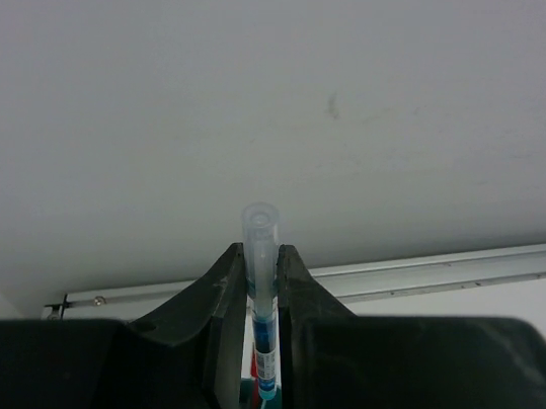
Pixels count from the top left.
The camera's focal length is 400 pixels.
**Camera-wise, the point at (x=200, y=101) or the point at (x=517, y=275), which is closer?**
point at (x=200, y=101)

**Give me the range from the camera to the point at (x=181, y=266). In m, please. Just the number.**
0.472

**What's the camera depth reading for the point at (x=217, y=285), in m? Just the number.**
0.101

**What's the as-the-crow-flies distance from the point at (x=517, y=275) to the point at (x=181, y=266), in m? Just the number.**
0.404

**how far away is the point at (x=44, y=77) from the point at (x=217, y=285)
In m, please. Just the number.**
0.262

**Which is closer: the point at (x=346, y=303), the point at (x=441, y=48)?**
point at (x=441, y=48)

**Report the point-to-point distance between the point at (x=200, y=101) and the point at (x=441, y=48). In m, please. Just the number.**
0.194

